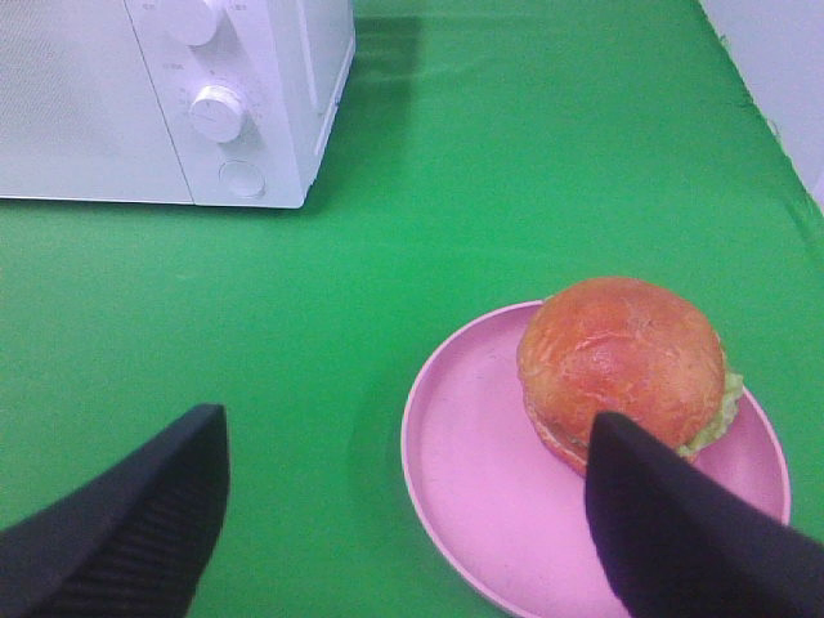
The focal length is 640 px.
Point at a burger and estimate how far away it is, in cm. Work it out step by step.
Pixel: (616, 344)
Edges: (522, 384), (725, 357)
Size in the image = √((725 - 522)² + (384 - 357)²) = 205 px
Real size ≈ 10.3 cm
Depth = focal length × real size / size in the image = 640 × 10.3 / 205 = 32.2 cm
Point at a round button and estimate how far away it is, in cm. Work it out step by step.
Pixel: (241, 177)
Edges: (220, 179), (264, 179)
Size in the image = 264 - 220 = 44 px
Real size ≈ 3.5 cm
Depth = focal length × real size / size in the image = 640 × 3.5 / 44 = 50.9 cm
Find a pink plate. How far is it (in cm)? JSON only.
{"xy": [498, 505], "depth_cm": 36.2}
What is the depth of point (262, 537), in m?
0.360
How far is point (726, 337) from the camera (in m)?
0.447
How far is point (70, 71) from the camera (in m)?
0.459
